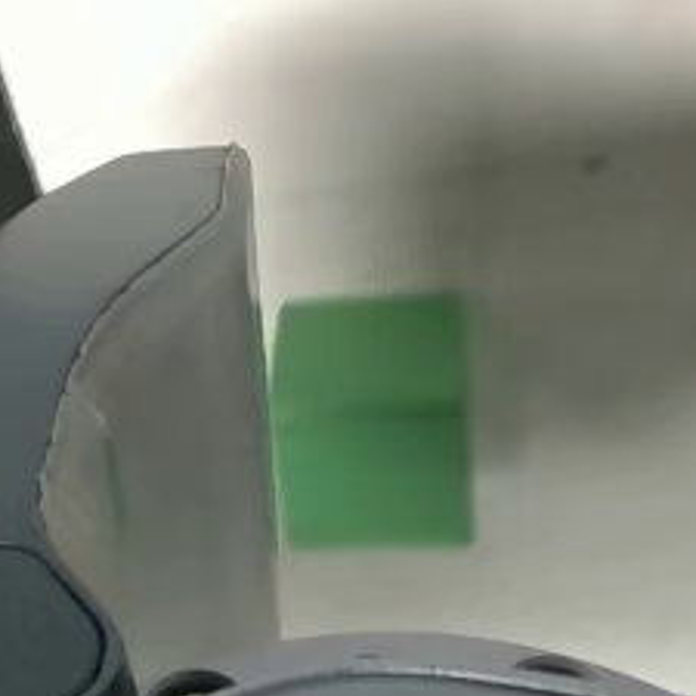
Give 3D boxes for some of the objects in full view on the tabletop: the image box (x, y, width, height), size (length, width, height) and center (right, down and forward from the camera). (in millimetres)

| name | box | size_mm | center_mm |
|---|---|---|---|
| green block | [272, 297, 201, 251] | [39, 37, 40] | [5, 13, 264] |

